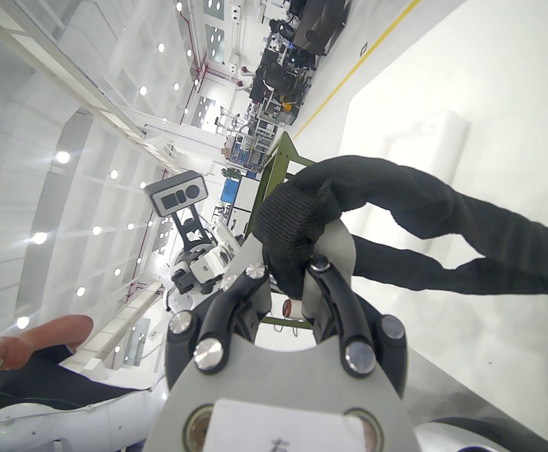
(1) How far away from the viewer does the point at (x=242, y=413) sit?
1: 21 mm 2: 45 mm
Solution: 2
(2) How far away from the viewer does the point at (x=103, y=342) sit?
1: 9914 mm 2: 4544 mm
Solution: 2
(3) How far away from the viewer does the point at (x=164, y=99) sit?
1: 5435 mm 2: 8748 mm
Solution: 1
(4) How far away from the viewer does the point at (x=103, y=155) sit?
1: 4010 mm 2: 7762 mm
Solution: 1
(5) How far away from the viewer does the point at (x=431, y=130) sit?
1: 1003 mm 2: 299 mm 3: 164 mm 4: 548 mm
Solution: 2
